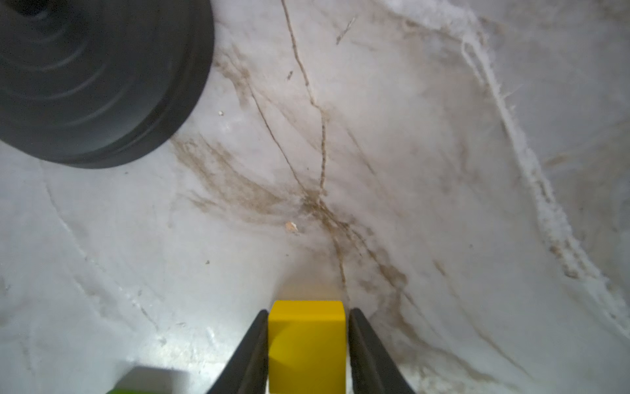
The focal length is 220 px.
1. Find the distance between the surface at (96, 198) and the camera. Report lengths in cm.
Around 10.5 cm.
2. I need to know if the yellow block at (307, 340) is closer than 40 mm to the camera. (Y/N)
N.
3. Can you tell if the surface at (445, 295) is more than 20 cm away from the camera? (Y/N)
N.
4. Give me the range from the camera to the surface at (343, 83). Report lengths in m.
Looks like 0.100 m.
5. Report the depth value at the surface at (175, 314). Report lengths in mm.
103 mm or so.
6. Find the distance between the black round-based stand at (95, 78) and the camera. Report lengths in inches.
Approximately 3.5 in.
